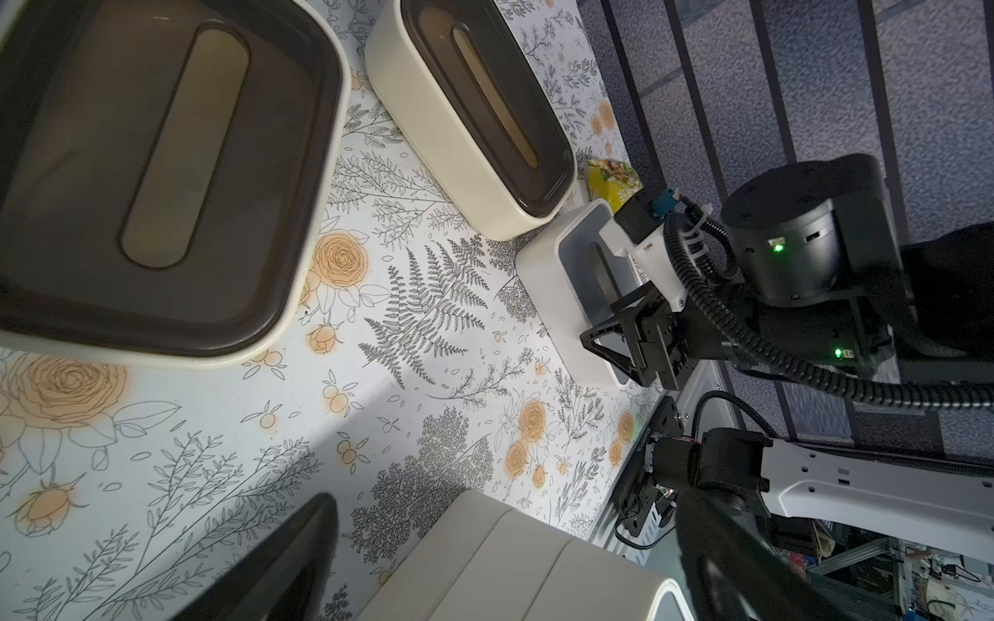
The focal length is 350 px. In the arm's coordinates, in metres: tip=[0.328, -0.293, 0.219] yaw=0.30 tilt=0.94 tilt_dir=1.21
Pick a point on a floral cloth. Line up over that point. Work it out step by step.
Floral cloth: pixel (412, 397)
Spot straight below the gripper: (319, 438)
Error right in the image ≈ 0.067 m
Error up in the image ≈ 0.025 m
Image right, in the arm's axes = (cos(yaw), sin(yaw)) = (cos(0.30), sin(0.30)) = (0.955, 0.296)
Image up, in the arm's axes = (-sin(yaw), cos(yaw)) = (-0.296, 0.955)
Move = error right * image right + error up * image up = 0.067 * (0.955, 0.296) + 0.025 * (-0.296, 0.955) = (0.057, 0.044) m
Goal = tip + move = (0.328, -0.293) + (0.057, 0.044) = (0.385, -0.249) m
Distance to move = sqrt(0.057^2 + 0.044^2) = 0.072 m
Lined up before moving (within 0.02 m)? 0.072 >= 0.02, so no
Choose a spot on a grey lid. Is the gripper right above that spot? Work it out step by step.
Grey lid: pixel (167, 104)
Spot straight below the gripper: (319, 438)
Error right in the image ≈ -0.097 m
Error up in the image ≈ 0.148 m
Image right, in the arm's axes = (cos(yaw), sin(yaw)) = (cos(0.30), sin(0.30)) = (0.955, 0.296)
Image up, in the arm's axes = (-sin(yaw), cos(yaw)) = (-0.296, 0.955)
Move = error right * image right + error up * image up = -0.097 * (0.955, 0.296) + 0.148 * (-0.296, 0.955) = (-0.136, 0.113) m
Goal = tip + move = (0.328, -0.293) + (-0.136, 0.113) = (0.192, -0.180) m
Distance to move = sqrt((-0.136)^2 + 0.113^2) = 0.177 m
Lined up (within 0.02 m)? 0.177 >= 0.02, so no
